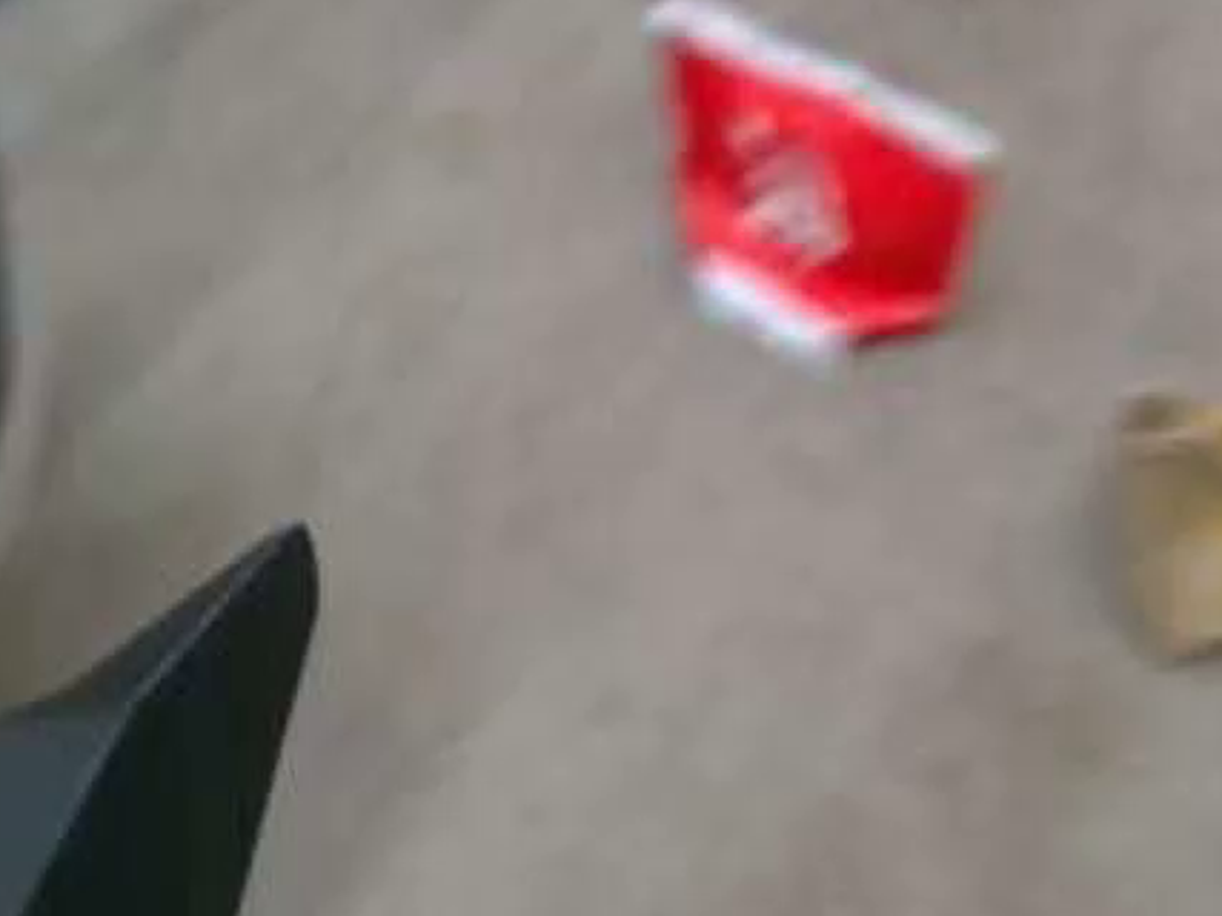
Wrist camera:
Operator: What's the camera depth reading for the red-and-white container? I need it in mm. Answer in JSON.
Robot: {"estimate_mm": 610}
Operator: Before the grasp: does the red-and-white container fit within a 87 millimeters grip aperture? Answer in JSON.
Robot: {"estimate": false}
